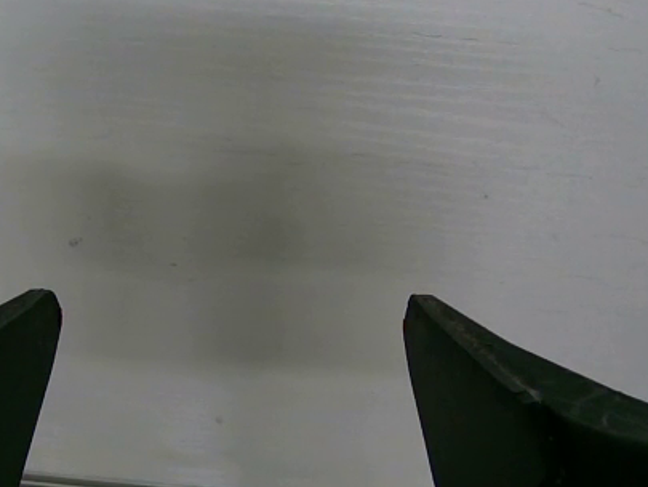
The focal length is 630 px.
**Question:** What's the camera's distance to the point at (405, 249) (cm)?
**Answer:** 24.1 cm

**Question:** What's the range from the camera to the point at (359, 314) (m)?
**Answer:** 0.254 m

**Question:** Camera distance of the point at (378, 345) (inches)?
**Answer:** 10.3 in

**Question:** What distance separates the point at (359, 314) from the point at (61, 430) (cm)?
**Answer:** 14.9 cm

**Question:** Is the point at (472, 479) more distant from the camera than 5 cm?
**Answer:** yes

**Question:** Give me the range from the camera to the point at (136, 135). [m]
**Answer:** 0.214 m

